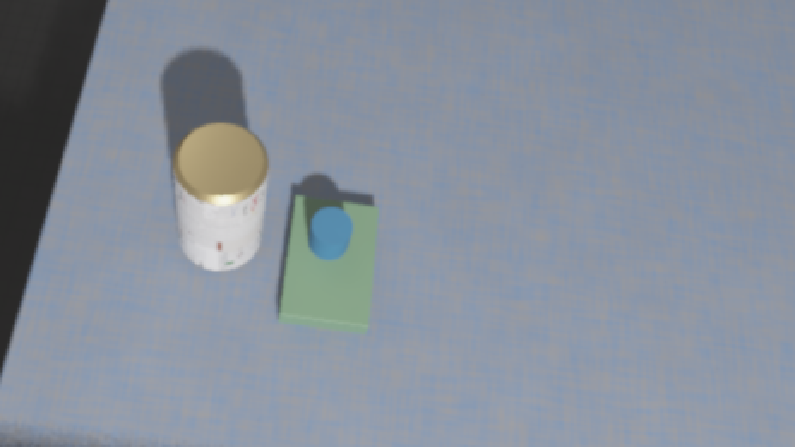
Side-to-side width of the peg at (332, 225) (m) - 0.032 m
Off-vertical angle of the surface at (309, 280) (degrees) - 90 deg
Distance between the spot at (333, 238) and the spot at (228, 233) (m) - 0.083 m
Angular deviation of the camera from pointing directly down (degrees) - 28 deg
